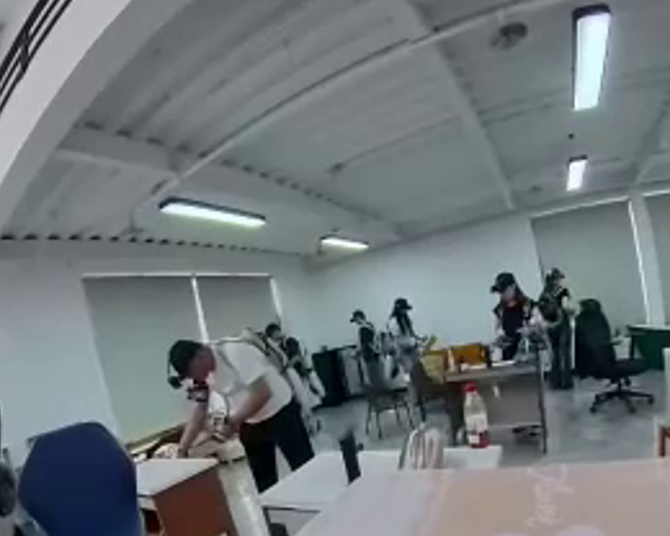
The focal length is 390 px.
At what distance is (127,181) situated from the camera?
3227mm

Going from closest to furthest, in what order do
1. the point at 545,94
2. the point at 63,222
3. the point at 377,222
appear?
1. the point at 545,94
2. the point at 63,222
3. the point at 377,222

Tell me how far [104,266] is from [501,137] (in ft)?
14.288

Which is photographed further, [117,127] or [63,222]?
[63,222]

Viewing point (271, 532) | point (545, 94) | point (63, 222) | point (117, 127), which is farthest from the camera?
point (63, 222)

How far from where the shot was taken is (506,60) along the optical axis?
8.791 ft

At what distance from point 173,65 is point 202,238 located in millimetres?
2844

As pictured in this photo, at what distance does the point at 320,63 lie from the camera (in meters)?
2.496

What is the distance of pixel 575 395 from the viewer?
3.945 m

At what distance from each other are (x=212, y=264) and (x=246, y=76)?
3.141 metres

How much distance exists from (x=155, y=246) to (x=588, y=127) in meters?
4.941

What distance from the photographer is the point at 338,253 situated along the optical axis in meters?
5.509

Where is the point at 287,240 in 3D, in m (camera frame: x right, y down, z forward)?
(-0.631, -0.369, 5.333)

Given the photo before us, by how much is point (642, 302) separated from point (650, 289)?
0.206m

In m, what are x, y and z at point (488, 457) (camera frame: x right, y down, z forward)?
(0.457, 0.533, 0.987)

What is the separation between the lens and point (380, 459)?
113.6cm

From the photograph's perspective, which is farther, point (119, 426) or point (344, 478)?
point (119, 426)

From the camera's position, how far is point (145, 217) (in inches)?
151.45

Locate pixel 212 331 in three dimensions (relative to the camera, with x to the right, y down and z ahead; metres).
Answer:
(-1.586, 0.760, 4.903)

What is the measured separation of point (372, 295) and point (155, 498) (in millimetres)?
4180

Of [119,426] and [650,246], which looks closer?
[119,426]

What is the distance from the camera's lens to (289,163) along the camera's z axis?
375.0 cm

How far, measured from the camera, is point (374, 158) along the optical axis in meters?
3.944
